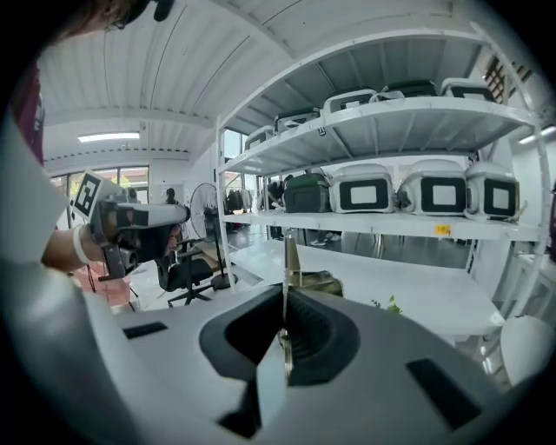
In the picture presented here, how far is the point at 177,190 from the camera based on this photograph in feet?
9.712

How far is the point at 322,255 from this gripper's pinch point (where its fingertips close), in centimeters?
103.5

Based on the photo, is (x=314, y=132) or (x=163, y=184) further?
(x=163, y=184)

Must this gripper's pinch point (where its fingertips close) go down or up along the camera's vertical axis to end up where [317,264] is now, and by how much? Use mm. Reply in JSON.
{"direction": "down", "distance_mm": 265}

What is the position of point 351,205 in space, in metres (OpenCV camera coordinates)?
(0.349, -0.078, 0.608)

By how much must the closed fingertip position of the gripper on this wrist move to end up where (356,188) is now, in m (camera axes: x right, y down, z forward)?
(0.374, -0.214, 0.474)

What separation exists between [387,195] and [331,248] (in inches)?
76.10

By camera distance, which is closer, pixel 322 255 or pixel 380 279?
pixel 380 279

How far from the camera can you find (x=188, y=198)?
3.266m

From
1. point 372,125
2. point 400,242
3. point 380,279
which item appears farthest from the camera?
point 400,242

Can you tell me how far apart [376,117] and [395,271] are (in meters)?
0.871

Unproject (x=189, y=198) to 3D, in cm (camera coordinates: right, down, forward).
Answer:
(-264.8, -64.8, 329.9)

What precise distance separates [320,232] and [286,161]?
5.575 ft

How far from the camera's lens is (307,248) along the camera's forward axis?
4.136 ft

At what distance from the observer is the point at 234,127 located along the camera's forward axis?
103.6 cm

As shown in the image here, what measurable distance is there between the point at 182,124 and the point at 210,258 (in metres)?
2.658

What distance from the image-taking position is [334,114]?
0.411 metres

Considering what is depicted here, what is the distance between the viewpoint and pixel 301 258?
103.5 cm

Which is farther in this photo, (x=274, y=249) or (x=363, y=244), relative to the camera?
(x=363, y=244)

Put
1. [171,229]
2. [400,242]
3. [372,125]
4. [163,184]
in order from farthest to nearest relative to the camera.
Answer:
[163,184] → [400,242] → [372,125] → [171,229]

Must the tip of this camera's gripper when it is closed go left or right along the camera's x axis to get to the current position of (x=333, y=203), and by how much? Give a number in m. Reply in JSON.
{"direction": "right", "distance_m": 0.288}

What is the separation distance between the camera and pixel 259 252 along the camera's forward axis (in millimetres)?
1223

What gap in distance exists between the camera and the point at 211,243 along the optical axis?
126.81 inches

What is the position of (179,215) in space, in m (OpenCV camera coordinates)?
(-0.146, -0.007, 0.159)

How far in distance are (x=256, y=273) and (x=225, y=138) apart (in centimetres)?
512.6

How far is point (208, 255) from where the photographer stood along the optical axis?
250.1 centimetres

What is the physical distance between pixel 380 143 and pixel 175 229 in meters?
0.994
